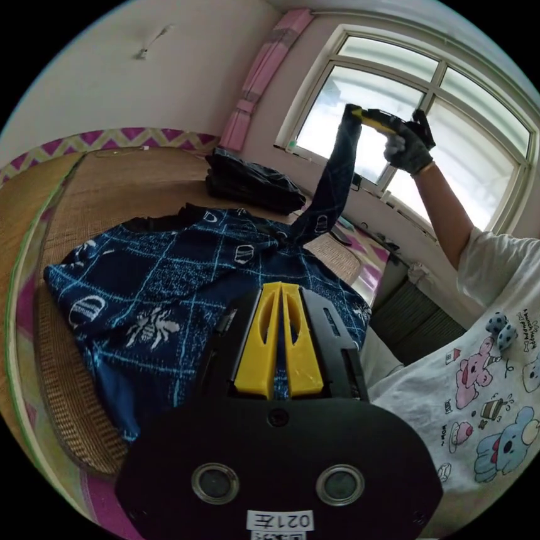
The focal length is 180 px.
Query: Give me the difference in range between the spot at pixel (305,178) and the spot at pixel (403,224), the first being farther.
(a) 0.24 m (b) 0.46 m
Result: (b)
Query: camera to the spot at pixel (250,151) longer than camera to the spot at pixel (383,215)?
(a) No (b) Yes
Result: (b)
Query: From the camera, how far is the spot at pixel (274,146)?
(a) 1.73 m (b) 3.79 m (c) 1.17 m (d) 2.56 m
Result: (a)
